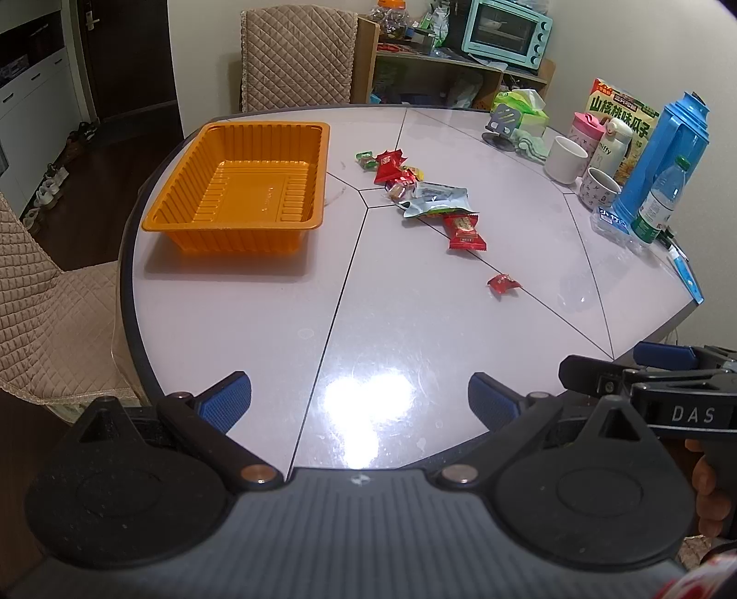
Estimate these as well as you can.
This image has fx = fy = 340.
* **estimated 3D distance, the spot at pixel (263, 382) to the spot at pixel (391, 342):** 0.140 m
* **estimated 3D distance, the spot at pixel (591, 52) to the spot at pixel (646, 253):** 1.061 m
* **estimated 3D distance, the spot at pixel (312, 144) to the spot at pixel (529, 321):** 0.431 m
* **farther from camera (the spot at pixel (192, 228) vs the spot at pixel (312, 144)):** The spot at pixel (312, 144)
* **the spot at pixel (391, 342) observed depth:** 0.361 m
* **camera range to the spot at pixel (591, 52):** 0.923 m
* **the spot at pixel (263, 382) camera distance:** 0.318 m
